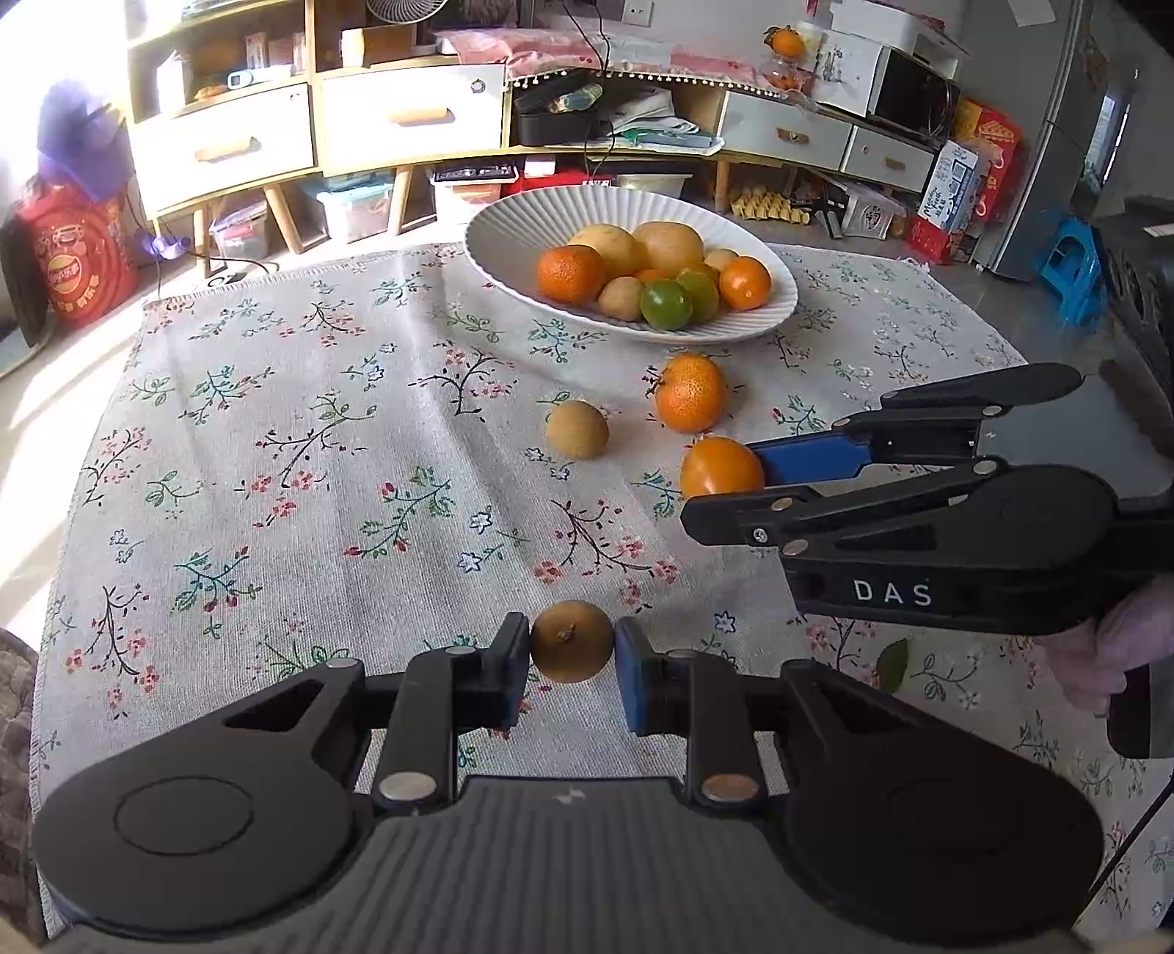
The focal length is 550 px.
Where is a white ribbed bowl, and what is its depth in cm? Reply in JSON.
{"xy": [507, 236], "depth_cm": 32.2}
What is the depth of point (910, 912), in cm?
3.4
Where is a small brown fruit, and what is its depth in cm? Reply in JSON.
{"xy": [572, 641], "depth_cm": 14.5}
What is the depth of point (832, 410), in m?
0.280
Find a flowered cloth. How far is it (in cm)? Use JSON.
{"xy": [320, 468], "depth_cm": 21.7}
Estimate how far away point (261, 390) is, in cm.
24.7
